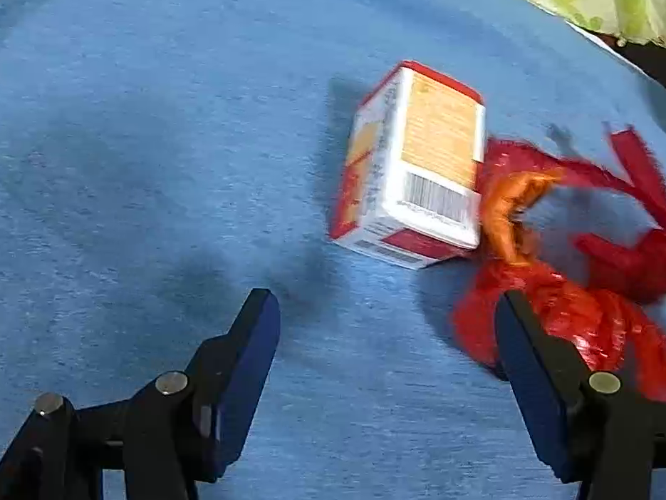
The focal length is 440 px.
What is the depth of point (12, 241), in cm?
12.6
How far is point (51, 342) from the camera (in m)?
0.116
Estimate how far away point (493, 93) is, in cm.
31.5
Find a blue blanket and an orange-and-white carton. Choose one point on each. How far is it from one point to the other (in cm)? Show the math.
Blue blanket: pixel (121, 148), depth ≈ 17.1 cm
Orange-and-white carton: pixel (410, 200), depth ≈ 16.7 cm
Gap across the image ≈ 13.0 cm
Depth gap = 17.1 - 16.7 = 0.4 cm
Distance = √(gap across the image² + depth gap²) = √(13.0² + 0.4²) = 13.0 cm
